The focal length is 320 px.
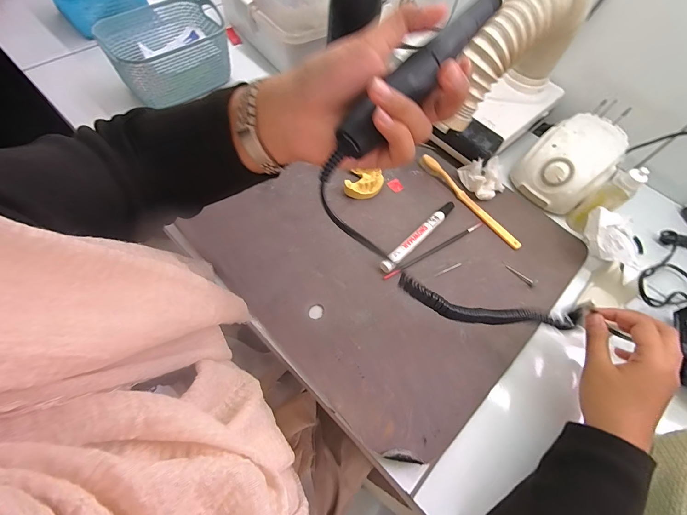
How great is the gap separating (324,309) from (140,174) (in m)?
0.229

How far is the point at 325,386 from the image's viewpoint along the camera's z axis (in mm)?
323

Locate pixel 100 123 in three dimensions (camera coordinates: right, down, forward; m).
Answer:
(-0.222, -0.122, 0.288)

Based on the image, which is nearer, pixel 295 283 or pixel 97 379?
pixel 97 379

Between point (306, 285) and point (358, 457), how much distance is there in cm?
31.2

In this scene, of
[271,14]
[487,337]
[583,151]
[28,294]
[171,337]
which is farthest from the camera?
[271,14]

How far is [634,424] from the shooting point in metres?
0.257

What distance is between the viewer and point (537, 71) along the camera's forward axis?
1.490 ft

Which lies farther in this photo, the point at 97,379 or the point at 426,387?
the point at 426,387

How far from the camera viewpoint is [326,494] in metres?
0.448

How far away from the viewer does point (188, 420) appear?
0.547 feet

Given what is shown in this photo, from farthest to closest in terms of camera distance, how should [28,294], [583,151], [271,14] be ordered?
[271,14], [583,151], [28,294]

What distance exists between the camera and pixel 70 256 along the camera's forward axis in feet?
0.513

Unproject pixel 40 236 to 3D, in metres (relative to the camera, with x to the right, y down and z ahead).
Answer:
(-0.137, -0.010, 0.142)

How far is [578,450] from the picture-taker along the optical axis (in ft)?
0.870

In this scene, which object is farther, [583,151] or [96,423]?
[583,151]

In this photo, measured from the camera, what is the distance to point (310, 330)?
1.149 ft

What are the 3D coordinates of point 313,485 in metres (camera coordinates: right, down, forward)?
(-0.042, 0.317, 0.439)

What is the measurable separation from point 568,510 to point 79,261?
1.208 ft

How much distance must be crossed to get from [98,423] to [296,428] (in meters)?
0.271

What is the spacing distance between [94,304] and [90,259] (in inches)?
0.94

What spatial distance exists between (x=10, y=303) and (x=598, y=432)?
1.306ft

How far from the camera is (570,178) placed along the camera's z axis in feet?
1.382
